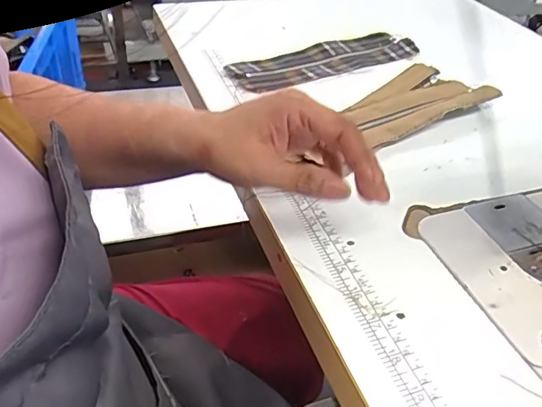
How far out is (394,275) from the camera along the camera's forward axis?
0.35m

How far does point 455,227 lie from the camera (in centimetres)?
39.7

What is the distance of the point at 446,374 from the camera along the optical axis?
0.29 meters

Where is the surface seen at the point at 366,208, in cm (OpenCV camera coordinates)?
(7.6, 0.4, 40.5)

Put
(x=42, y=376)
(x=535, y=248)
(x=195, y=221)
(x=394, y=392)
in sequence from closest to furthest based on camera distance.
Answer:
(x=42, y=376)
(x=394, y=392)
(x=535, y=248)
(x=195, y=221)

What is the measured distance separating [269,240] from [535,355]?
0.627 ft

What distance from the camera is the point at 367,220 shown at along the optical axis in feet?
1.29

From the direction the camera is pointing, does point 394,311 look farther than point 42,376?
Yes

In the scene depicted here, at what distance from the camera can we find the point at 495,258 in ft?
1.23

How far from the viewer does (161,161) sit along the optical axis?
14.54 inches

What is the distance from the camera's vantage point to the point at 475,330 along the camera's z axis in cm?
32.1

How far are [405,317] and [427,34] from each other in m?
0.60

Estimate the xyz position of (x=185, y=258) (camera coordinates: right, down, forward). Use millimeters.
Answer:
(-175, 113, 1040)

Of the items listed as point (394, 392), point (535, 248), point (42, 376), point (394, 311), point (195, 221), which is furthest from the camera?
point (195, 221)

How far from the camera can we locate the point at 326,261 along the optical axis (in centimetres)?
35.9

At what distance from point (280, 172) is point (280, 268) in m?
0.08

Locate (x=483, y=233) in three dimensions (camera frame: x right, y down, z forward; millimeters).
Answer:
(164, 24, 393)

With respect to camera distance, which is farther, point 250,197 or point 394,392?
point 250,197

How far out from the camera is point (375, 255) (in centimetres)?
36.5

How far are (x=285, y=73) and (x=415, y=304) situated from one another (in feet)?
1.03

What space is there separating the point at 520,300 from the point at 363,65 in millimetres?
344

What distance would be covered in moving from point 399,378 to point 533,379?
0.08 m
